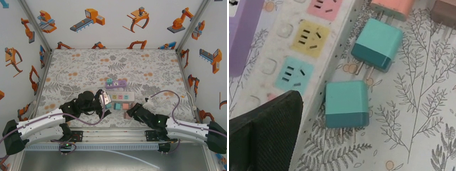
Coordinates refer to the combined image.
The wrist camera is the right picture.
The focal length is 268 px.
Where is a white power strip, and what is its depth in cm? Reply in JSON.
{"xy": [311, 22], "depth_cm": 28.3}
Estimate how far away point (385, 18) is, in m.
0.31
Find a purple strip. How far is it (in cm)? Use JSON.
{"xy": [236, 2], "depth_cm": 30.6}
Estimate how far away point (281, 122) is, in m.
0.12
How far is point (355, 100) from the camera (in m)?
0.27
